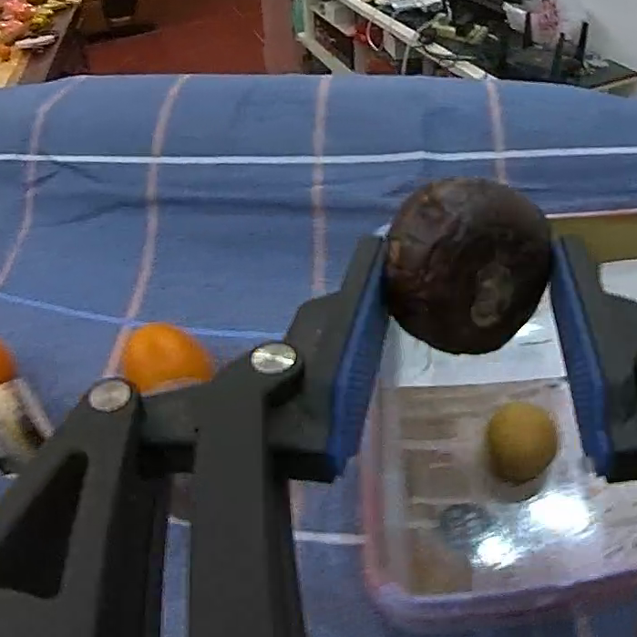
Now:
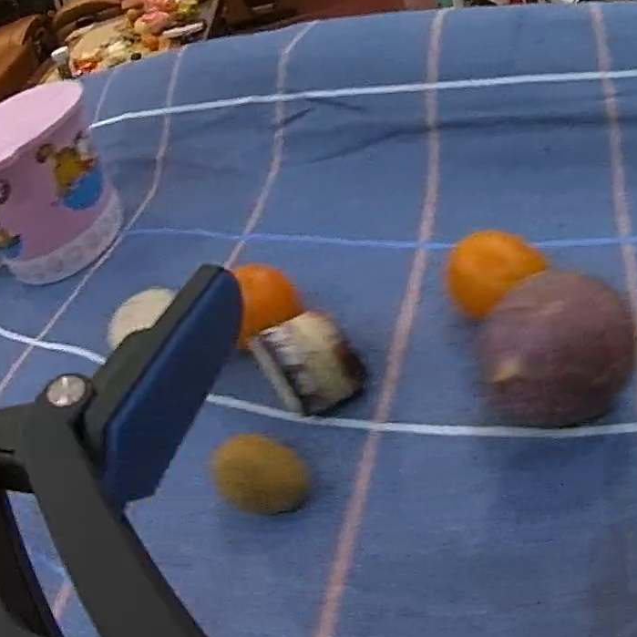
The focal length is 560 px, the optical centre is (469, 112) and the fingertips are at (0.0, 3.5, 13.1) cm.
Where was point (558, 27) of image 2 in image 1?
[283, 105]
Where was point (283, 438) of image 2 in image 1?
out of view
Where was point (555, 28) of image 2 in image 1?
[280, 106]
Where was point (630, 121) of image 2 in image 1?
[337, 211]
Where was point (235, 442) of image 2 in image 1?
out of view
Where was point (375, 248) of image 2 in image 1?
[90, 320]
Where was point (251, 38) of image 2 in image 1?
[27, 91]
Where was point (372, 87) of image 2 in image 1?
[106, 156]
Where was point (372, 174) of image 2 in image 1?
[100, 244]
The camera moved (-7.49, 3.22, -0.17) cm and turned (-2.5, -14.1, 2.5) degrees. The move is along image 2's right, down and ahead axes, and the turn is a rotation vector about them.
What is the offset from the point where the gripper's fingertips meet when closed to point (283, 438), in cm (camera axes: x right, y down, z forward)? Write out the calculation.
Match in image 1: out of view, so can't triangulate
Estimated depth ≈ 16.1 cm
Right of the camera ≈ -6.4 cm
Down from the camera ≈ 11.2 cm
Offset = (right, down, depth) − fingertips = (-6.4, 11.2, 16.1) − (0.0, 3.5, 13.1) = (-6.4, 7.7, 3.0) cm
Between the fingers? no
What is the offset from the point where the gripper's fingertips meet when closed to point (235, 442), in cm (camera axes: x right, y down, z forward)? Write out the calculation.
Match in image 1: out of view, so can't triangulate
Estimated depth ≈ 13.9 cm
Right of the camera ≈ -7.2 cm
Down from the camera ≈ 10.1 cm
Offset = (right, down, depth) − fingertips = (-7.2, 10.1, 13.9) − (0.0, 3.5, 13.1) = (-7.2, 6.6, 0.8) cm
Between the fingers? no
